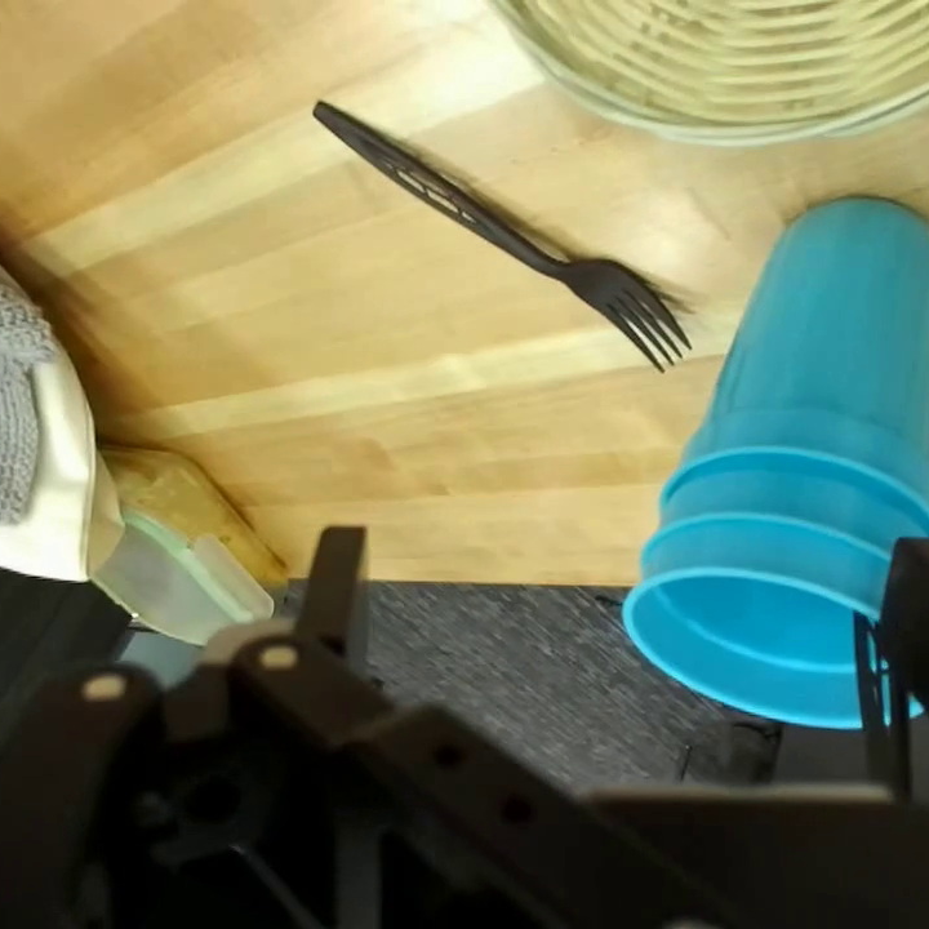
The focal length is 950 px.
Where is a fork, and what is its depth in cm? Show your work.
Location: (519, 245)
Edge pixels: (369, 123), (689, 350)
Size in pixels = sqrt((689 - 369)^2 + (350 - 123)^2) = 392 px
Real size ≈ 15.3 cm
Distance from the camera = focal length * real size / size in pixels = 950 * 15.3 / 392 = 37.1 cm
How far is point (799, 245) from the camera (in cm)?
28.8
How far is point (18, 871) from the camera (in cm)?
8.0
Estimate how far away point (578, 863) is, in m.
0.075
